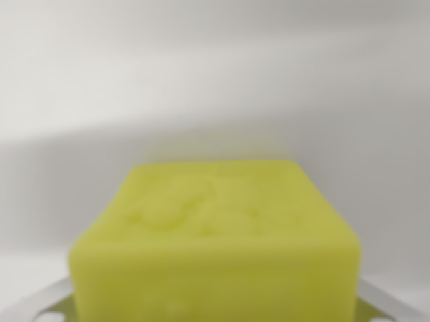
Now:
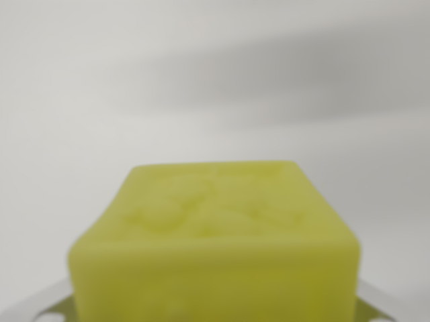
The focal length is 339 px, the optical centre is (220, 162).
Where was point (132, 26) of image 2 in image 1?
out of view
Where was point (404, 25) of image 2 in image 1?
out of view
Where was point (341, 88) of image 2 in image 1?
out of view
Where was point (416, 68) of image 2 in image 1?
out of view
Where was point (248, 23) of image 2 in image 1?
out of view
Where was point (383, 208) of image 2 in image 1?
out of view
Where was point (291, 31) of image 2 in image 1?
out of view
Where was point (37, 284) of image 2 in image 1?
out of view
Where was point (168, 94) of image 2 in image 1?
[65, 161]
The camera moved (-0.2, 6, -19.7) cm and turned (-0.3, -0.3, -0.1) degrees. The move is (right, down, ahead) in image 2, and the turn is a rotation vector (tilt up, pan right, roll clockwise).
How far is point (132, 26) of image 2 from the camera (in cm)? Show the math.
Same point in image 1: out of view, so can't triangulate
Depth ≈ 29.2 cm
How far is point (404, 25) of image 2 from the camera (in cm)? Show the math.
Same point in image 1: out of view, so can't triangulate
Depth ≈ 28.6 cm
